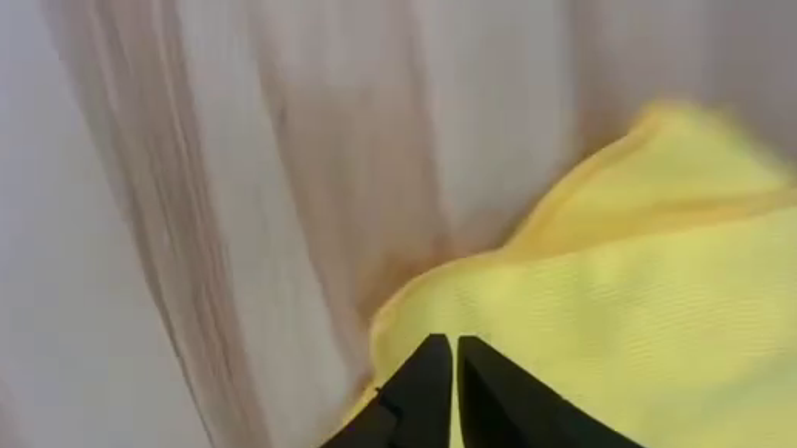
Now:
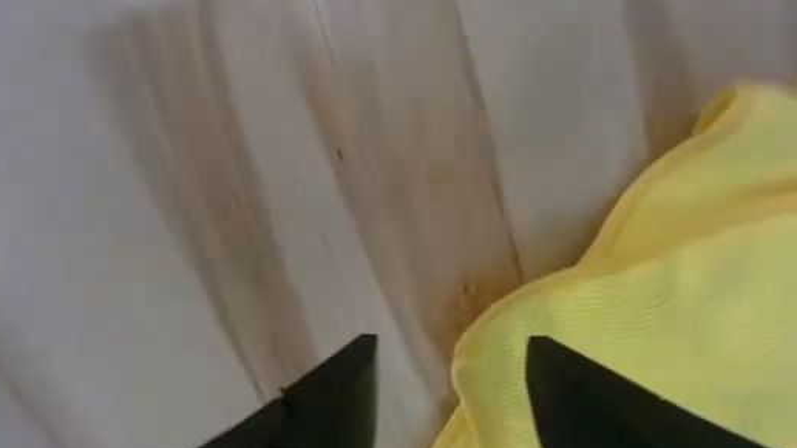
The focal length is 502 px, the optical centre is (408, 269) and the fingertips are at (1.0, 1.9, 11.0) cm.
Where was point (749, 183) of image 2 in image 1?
[656, 198]
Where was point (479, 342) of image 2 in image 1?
[400, 311]
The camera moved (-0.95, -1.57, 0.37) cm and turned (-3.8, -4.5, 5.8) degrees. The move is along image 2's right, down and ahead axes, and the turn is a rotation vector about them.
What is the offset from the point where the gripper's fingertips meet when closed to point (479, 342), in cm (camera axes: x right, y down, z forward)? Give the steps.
Match in image 1: (400, 311)
Lens distortion: small
With the camera's turn undone = (400, 311) rotated by (3.8, 4.5, -5.8) degrees = (442, 276)
Shift in y = 276 - 342 = -66 px
Pixels from centre = 276 - 269 = 7 px
Depth = (focal length * move down - pixels from centre * move ahead) / shift = (502 * (-1.57) - 7 * 0.37) / (-66) = (-788.14 - 2.59) / (-66) = -790.73 / (-66) = 12.0 cm
Right of the camera = (x - centre x) * depth / focal length = (479 - 408) * 12.0 / 502 = 1.7 cm
Down from the camera = (y - centre y) * depth / focal length = (342 - 269) * 12.0 / 502 = 1.7 cm
Offset = (right, down, depth) - fingertips = (1.7, 1.7, 12.0) - (1.0, 1.9, 11.0) = (0.7, -0.2, 1.0) cm
Between the fingers? maybe
